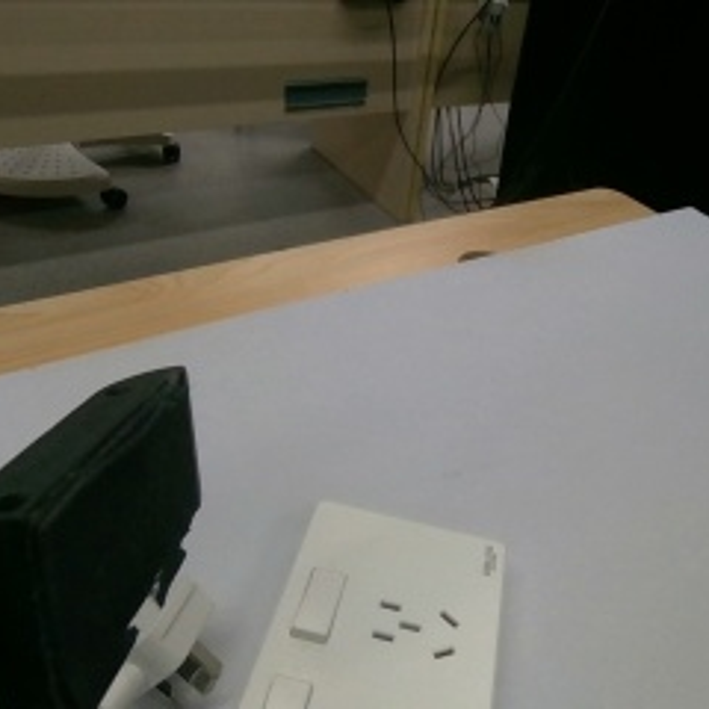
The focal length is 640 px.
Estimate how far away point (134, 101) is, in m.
1.290
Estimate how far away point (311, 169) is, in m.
2.036
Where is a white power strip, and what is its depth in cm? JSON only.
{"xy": [382, 633], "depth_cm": 23.7}
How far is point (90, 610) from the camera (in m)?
0.066
